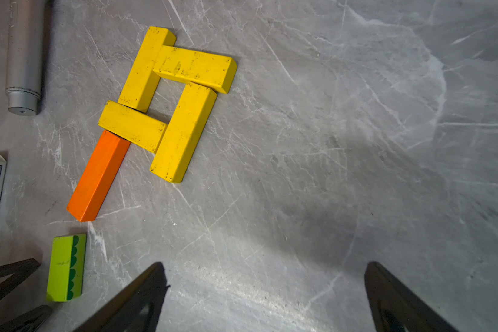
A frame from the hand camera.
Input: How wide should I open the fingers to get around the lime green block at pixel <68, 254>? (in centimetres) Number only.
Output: 3.3
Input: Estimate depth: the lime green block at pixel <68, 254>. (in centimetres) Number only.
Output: 20.8
